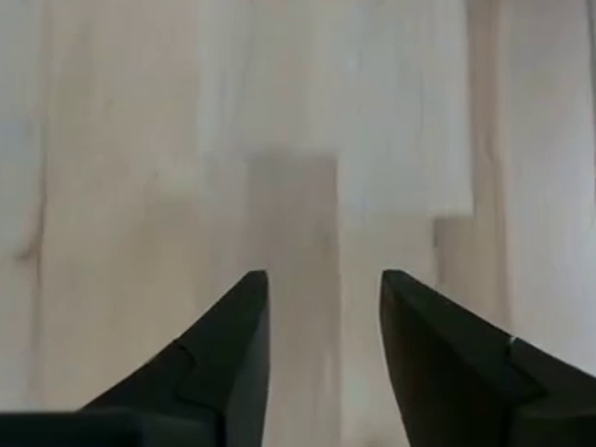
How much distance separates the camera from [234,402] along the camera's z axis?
2.51 inches

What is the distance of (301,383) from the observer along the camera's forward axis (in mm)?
171

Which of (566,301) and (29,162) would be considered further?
(566,301)

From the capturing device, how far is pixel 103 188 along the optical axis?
16.3 centimetres

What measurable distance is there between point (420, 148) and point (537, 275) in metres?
0.057

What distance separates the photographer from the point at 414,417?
3.58 inches

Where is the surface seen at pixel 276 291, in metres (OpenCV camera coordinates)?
(-0.007, 0.021, 0.170)

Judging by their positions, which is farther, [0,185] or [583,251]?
[583,251]

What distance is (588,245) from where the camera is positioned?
0.183m

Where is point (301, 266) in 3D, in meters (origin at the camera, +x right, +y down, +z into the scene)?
(0.001, 0.013, 0.171)

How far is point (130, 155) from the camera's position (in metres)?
0.164

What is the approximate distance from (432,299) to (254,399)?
34mm

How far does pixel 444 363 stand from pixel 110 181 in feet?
0.394

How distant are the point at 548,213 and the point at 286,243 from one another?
8.8cm

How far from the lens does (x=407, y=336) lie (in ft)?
0.300

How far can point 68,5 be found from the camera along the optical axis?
0.163 m

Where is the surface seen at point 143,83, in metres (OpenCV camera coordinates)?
(-0.048, -0.043, 0.165)

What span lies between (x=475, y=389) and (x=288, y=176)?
0.110 metres

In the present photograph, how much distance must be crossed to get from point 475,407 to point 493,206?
12.1 centimetres

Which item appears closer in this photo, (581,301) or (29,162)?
(29,162)

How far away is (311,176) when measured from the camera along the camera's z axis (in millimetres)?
171
